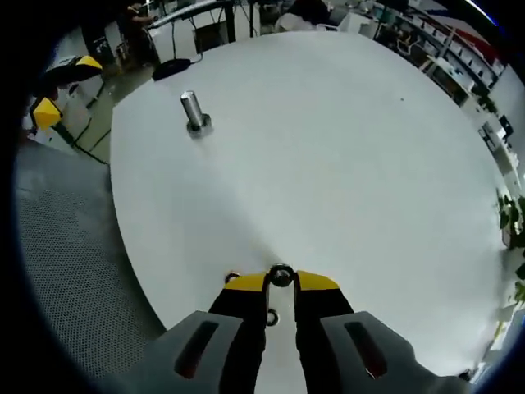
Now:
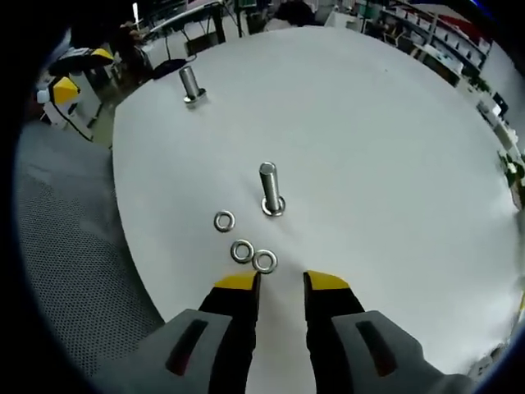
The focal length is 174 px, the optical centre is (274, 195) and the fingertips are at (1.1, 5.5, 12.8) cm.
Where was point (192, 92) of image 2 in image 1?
[195, 121]
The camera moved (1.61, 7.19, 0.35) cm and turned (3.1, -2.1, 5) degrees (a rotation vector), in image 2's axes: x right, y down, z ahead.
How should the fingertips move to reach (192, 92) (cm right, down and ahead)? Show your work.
Same point in image 1: (195, 121)
Lens distortion: too large to triangulate
Depth ≈ 19.9 cm
Right of the camera ≈ -11.9 cm
Down from the camera ≈ -15.0 cm
From the fingertips = (right, down, depth) - fingertips = (-11.9, -15.0, 19.9) - (1.1, 5.5, 12.8) = (-13.0, -20.5, 7.1) cm
Between the fingers? no
